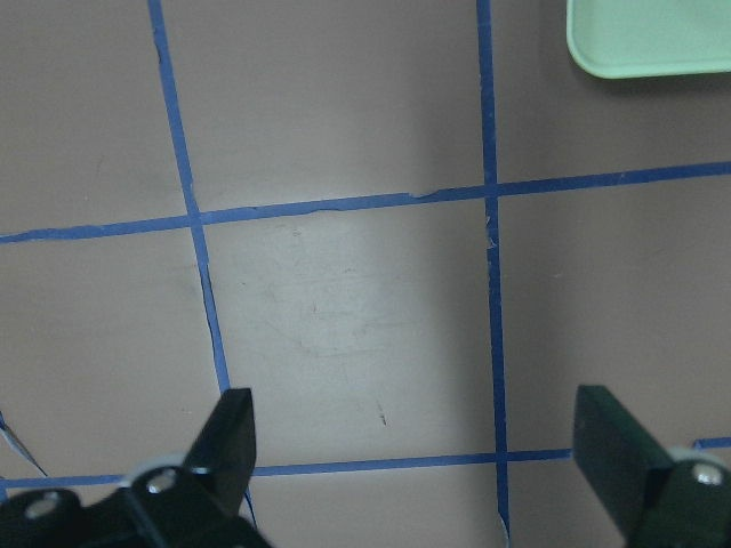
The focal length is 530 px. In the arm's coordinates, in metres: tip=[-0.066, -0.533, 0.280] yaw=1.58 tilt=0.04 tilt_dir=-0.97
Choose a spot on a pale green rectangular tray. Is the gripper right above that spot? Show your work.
Pale green rectangular tray: at (620, 39)
Going straight down, the gripper lands at: (407, 241)
Error right in the image ≈ 0.154 m
Error up in the image ≈ 0.149 m
Image right, in the arm's axes = (cos(yaw), sin(yaw)) = (cos(1.58), sin(1.58)) = (-0.009, 1.000)
Image up, in the arm's axes = (-sin(yaw), cos(yaw)) = (-1.000, -0.009)
Move = error right × image right + error up × image up = 0.154 × (-0.009, 1.000) + 0.149 × (-1.000, -0.009) = (-0.150, 0.153) m
Target = tip + move = (-0.066, -0.533) + (-0.150, 0.153) = (-0.216, -0.380) m
Length of the move = √((-0.150)² + 0.153²) = 0.214 m
Lined up (within 0.02 m)? 0.214 ≥ 0.02, so no
